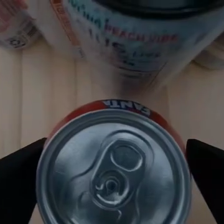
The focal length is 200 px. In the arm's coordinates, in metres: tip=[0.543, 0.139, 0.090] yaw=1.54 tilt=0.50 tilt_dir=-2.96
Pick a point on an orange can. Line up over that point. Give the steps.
Orange can: pixel (114, 171)
Going straight down, the gripper lands at: (121, 148)
Error right in the image ≈ -0.003 m
Error up in the image ≈ -0.009 m
Image right, in the arm's axes = (cos(yaw), sin(yaw)) = (cos(1.54), sin(1.54)) = (0.031, 1.000)
Image up, in the arm's axes = (-sin(yaw), cos(yaw)) = (-1.000, 0.031)
Move = error right · image right + error up · image up = -0.003 · (0.031, 1.000) + (-0.009) · (-1.000, 0.031) = (0.009, -0.003) m
Target = tip + move = (0.543, 0.139) + (0.009, -0.003) = (0.552, 0.136) m
Length of the move = √(0.009² + (-0.003)²) = 0.009 m
Lined up already (within 0.02 m)? 0.009 < 0.02, so yes
